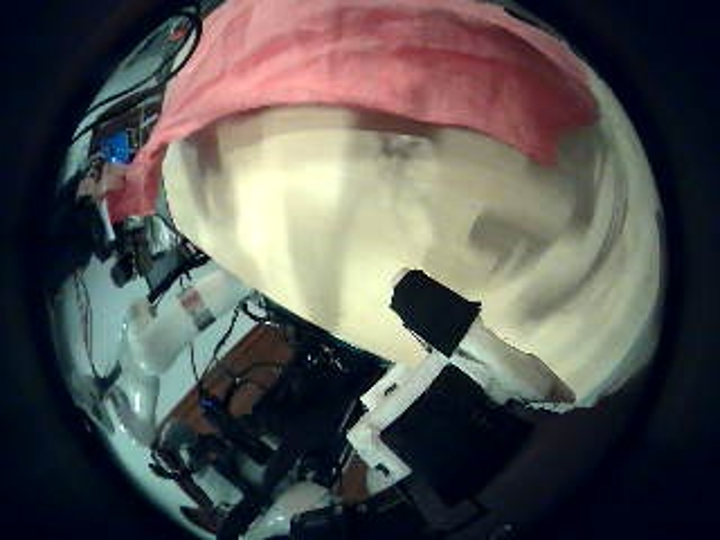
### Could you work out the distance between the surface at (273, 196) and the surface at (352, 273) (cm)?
around 10.9 cm

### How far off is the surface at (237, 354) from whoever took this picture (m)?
around 1.251 m

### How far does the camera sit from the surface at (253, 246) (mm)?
around 213 mm

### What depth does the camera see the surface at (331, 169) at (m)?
around 0.115 m

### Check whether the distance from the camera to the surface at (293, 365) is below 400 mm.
yes

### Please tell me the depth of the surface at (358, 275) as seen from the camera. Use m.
around 0.154 m

